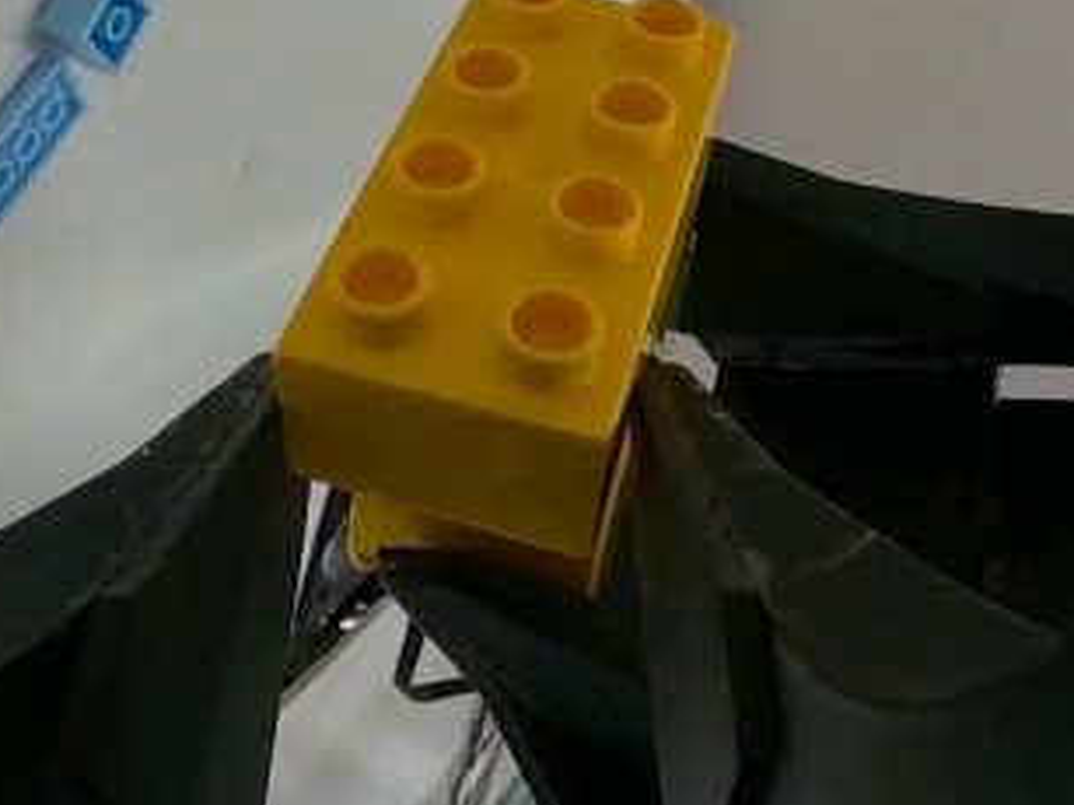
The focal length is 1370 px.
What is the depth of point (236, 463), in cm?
10.9
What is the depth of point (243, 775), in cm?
10.9
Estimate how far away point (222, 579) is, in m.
0.101
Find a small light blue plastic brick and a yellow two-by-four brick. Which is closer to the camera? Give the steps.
Small light blue plastic brick: pixel (33, 120), depth ≈ 25.3 cm
Yellow two-by-four brick: pixel (460, 348), depth ≈ 12.7 cm
Compare the depths: 12.7 < 25.3
Answer: yellow two-by-four brick
